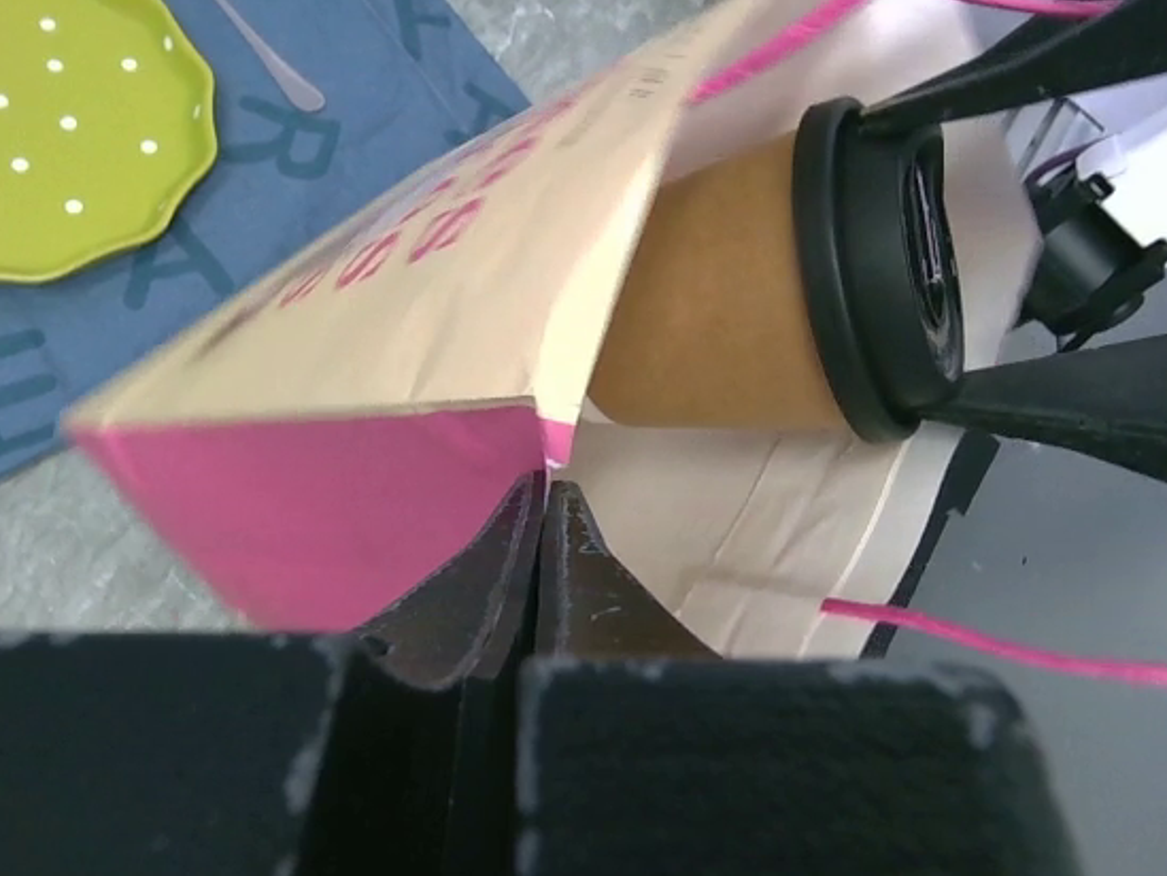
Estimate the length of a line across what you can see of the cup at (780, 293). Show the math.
True size ≈ 7.1 cm
Edges: (773, 427), (789, 134)
Apparent size = √((789 - 773)² + (427 - 134)²) = 293 px
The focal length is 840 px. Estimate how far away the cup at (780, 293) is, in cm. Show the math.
Distance from the camera = focal length · true size / apparent size = 840 · 7.1 / 293 = 20.4 cm
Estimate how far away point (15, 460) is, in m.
0.362
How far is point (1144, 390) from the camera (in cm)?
18.7
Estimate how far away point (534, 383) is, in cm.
13.6
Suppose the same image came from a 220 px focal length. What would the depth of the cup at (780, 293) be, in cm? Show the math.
Distance from the camera = focal length · true size / apparent size = 220 · 7.1 / 293 = 5.3 cm
